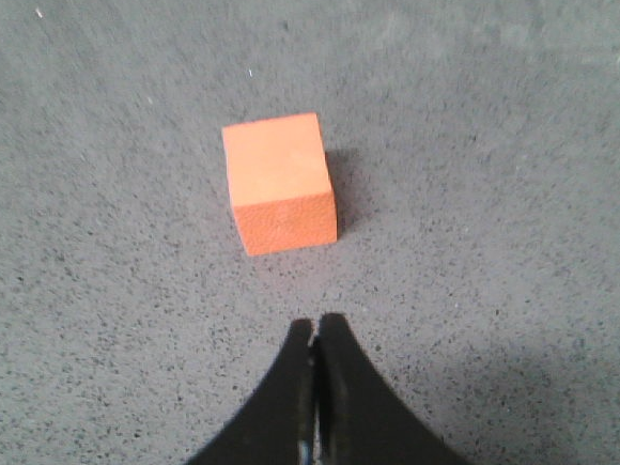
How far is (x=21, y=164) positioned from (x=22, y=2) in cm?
21.1

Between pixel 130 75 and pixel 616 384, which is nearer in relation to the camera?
pixel 616 384

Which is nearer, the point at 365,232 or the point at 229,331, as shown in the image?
the point at 229,331

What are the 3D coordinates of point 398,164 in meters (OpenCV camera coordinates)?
(0.063, -0.049, 0.376)

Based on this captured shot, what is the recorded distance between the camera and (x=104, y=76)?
44.4 cm

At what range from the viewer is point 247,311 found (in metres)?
0.324

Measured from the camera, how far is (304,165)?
30.5 cm

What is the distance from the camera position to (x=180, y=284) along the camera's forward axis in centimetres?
33.6

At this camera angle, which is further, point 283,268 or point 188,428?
point 283,268

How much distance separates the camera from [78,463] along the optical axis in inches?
11.19

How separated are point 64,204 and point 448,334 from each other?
10.73 inches

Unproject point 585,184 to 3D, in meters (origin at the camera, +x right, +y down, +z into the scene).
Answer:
(0.187, -0.033, 0.358)

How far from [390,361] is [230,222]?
140 millimetres

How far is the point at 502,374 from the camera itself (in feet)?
0.968

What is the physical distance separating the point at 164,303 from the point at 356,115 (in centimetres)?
19.8

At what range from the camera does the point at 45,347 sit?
12.55 inches

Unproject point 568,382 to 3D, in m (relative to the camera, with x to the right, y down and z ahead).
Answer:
(0.141, 0.081, 0.291)

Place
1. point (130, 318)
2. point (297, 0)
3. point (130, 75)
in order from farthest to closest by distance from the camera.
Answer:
point (297, 0) > point (130, 75) > point (130, 318)

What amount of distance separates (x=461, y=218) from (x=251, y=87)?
20.0 cm

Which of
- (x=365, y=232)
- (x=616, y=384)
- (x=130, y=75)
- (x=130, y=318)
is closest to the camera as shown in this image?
(x=616, y=384)

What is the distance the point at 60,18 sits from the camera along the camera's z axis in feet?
1.603

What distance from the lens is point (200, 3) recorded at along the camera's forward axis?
49.1 cm

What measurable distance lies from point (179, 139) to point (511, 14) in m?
0.305
